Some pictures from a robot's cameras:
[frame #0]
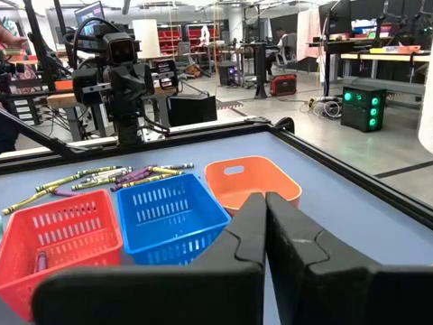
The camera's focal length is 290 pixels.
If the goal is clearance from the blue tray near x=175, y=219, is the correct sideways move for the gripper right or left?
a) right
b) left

a) right

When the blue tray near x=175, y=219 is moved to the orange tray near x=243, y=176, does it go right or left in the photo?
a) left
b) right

b) right

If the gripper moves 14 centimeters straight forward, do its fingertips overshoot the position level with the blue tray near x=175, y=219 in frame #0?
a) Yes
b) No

b) No

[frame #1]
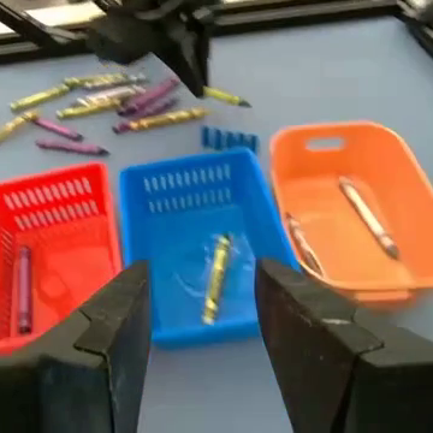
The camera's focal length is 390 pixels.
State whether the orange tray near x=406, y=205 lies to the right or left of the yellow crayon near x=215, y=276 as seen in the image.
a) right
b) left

a) right

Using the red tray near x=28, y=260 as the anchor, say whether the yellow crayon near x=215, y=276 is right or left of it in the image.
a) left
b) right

b) right

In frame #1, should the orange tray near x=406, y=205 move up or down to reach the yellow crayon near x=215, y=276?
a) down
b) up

a) down

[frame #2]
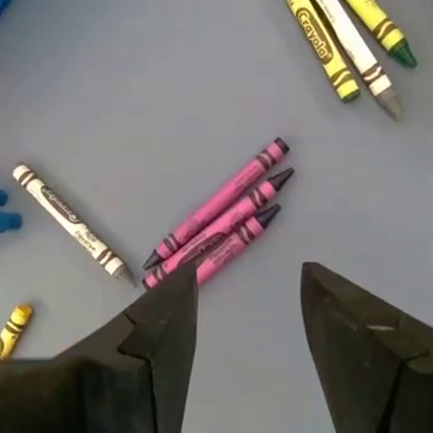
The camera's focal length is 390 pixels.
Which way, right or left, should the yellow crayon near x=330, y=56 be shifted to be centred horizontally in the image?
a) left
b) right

a) left

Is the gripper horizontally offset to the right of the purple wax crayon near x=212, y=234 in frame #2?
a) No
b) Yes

b) Yes

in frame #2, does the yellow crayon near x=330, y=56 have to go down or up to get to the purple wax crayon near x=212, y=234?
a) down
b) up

a) down

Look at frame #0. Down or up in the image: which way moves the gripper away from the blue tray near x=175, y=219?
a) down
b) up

b) up

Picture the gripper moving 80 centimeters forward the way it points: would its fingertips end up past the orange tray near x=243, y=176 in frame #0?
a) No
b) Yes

b) Yes

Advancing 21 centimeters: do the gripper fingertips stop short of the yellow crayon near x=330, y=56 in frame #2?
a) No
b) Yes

a) No

